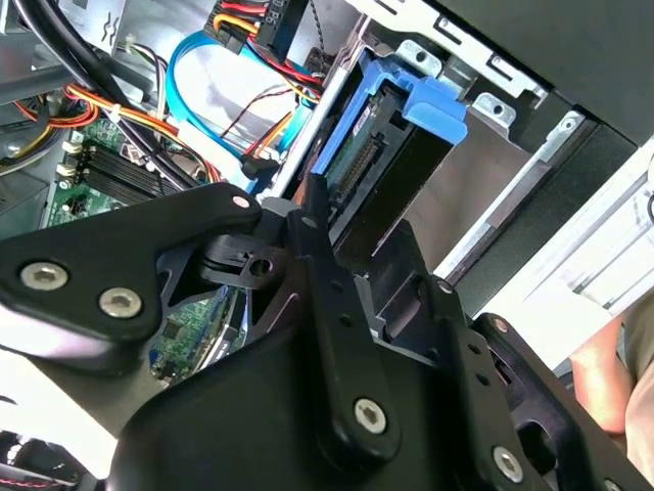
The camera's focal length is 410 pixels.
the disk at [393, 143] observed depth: 12.6 cm.
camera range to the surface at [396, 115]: 12.5 cm.
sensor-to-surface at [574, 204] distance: 15.3 cm.
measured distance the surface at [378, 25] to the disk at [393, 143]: 5.4 cm.
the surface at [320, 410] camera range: 6.5 cm.
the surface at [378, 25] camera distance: 14.7 cm.
